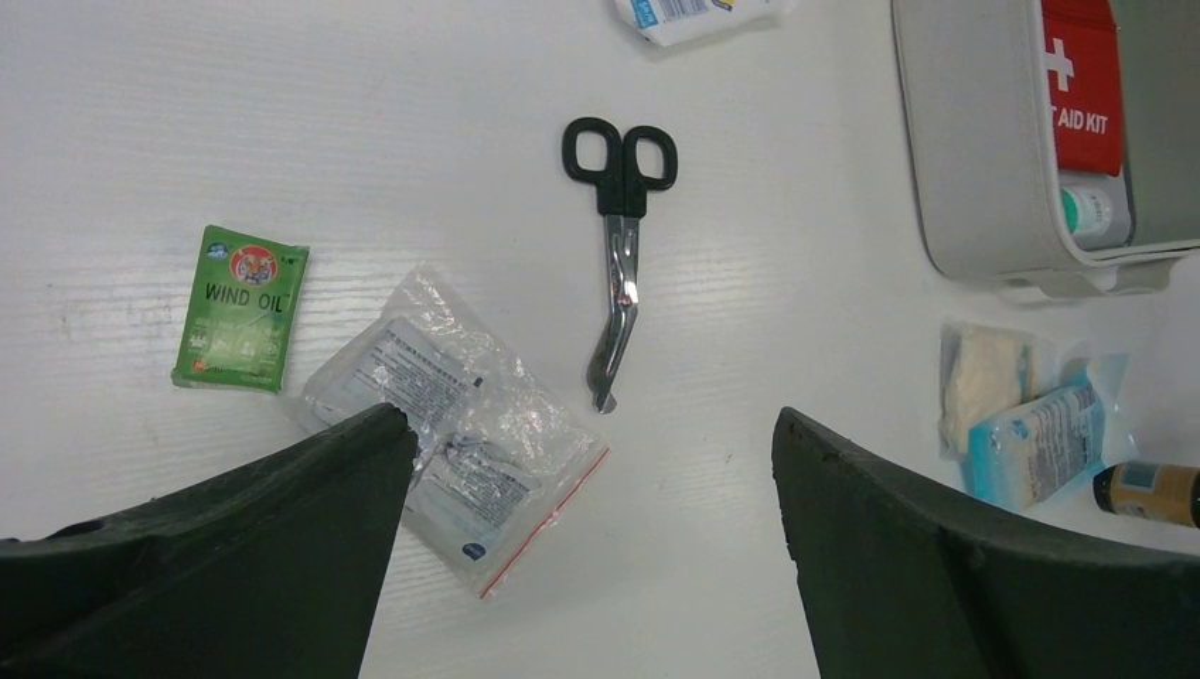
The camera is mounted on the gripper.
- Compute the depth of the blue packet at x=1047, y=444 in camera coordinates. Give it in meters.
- Roughly 0.426 m from the viewpoint.
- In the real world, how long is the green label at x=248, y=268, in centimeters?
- It comes to about 5.5 cm.
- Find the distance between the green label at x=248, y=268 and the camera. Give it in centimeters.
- 22.4 cm or so.
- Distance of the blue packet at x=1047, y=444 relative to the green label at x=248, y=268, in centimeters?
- Approximately 49.5 cm.
